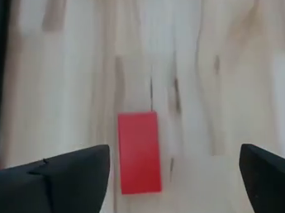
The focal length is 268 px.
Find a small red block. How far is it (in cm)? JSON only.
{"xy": [138, 151], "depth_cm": 19.7}
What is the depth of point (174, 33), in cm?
22.7
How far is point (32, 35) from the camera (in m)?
0.230
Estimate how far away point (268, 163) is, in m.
0.085
